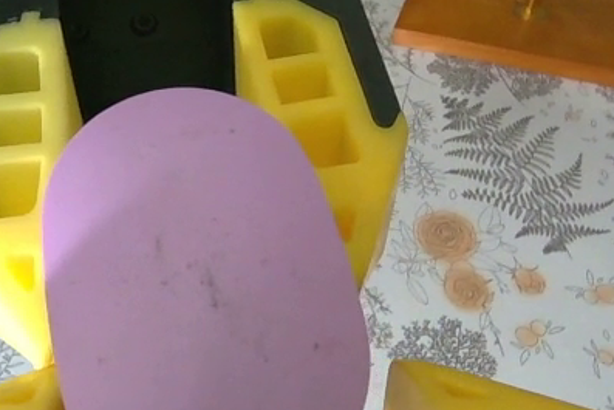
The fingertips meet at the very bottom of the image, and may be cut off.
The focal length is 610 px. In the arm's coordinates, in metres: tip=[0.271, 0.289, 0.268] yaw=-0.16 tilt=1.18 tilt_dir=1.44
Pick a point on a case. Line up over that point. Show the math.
Case: at (204, 305)
Where the gripper would land: (239, 393)
Error right in the picture ≈ -0.003 m
Error up in the picture ≈ 0.000 m
Picture right, in the arm's axes = (cos(yaw), sin(yaw)) = (cos(-0.16), sin(-0.16)) = (0.987, -0.159)
Picture up, in the arm's axes = (-sin(yaw), cos(yaw)) = (0.159, 0.987)
Move = error right * picture right + error up * picture up = -0.003 * (0.987, -0.159) + 0.000 * (0.159, 0.987) = (-0.003, 0.000) m
Goal = tip + move = (0.271, 0.289) + (-0.003, 0.000) = (0.268, 0.289) m
Length of the move = sqrt((-0.003)^2 + 0.000^2) = 0.003 m
Lined up before moving (within 0.02 m)? 0.003 < 0.02, so yes
